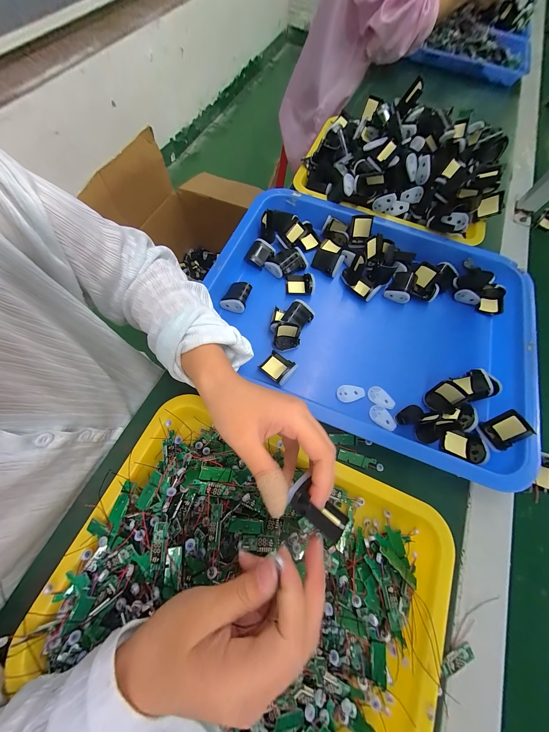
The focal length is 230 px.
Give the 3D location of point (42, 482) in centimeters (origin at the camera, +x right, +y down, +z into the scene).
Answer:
(-20.7, 10.4, 20.8)

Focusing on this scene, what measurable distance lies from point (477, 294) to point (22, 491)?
57.1 centimetres

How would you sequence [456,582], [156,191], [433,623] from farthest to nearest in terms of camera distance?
[156,191] > [456,582] > [433,623]

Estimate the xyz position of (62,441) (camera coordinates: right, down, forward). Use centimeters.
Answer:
(-18.8, 6.7, 20.6)

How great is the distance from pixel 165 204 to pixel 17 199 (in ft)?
3.431

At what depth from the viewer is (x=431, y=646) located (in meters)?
0.198

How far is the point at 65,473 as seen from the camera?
0.228m

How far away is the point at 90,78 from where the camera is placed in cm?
106.7

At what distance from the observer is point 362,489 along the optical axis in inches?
9.53

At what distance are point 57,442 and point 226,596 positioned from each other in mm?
188

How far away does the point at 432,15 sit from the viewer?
505mm

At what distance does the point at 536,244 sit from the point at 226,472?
5.785ft

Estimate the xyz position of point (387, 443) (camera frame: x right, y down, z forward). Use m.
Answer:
(0.121, 0.083, 0.250)

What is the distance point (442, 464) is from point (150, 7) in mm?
2353

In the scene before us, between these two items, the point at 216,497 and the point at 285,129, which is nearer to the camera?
the point at 216,497

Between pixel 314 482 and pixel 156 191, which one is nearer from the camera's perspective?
pixel 314 482

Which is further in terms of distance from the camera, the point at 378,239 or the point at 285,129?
the point at 285,129

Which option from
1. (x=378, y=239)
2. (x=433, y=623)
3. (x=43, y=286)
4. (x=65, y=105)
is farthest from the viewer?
(x=65, y=105)

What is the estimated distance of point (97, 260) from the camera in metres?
0.215

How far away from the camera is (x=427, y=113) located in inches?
14.82

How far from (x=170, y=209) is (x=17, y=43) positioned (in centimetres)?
87.2

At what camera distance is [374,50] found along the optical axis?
1.913 ft

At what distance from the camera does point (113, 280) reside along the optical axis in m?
0.234
